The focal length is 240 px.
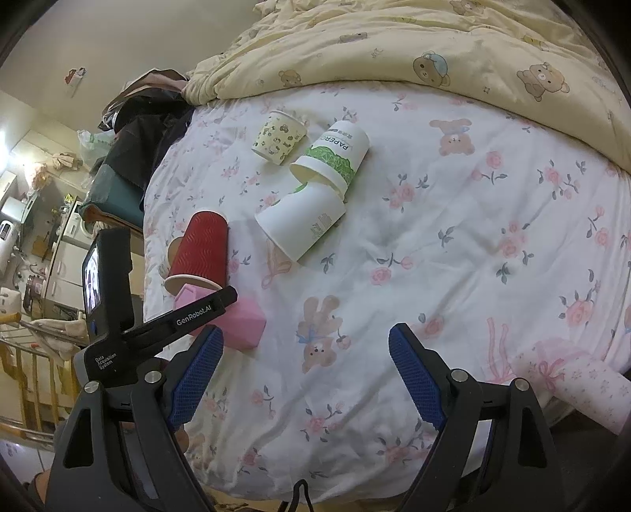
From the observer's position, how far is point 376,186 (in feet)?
0.837

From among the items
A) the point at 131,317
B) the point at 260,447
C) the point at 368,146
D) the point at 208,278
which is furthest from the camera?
the point at 208,278

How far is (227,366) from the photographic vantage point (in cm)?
28.6

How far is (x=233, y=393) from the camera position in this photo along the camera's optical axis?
0.868ft

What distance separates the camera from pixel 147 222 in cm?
53.0

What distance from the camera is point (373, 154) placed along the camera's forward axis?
26.4 cm

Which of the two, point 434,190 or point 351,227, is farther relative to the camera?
point 351,227

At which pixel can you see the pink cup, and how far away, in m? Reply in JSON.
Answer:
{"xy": [237, 319], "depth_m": 0.255}

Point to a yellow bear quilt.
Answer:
(434, 51)

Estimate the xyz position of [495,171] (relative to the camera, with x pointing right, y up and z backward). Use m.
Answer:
(0.188, 0.091, -0.174)

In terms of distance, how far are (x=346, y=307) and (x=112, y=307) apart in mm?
202

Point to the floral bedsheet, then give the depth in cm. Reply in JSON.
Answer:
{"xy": [453, 244], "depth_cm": 19.0}

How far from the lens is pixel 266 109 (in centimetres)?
45.1

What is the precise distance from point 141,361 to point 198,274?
0.529 ft

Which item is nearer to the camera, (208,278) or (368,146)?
(368,146)

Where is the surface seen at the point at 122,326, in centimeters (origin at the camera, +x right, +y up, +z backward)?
(-12.5, -4.4, -12.6)

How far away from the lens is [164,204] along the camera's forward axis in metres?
0.533

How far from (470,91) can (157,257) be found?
642 mm

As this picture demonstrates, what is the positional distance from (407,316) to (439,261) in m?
0.057

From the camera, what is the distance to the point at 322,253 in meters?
0.268
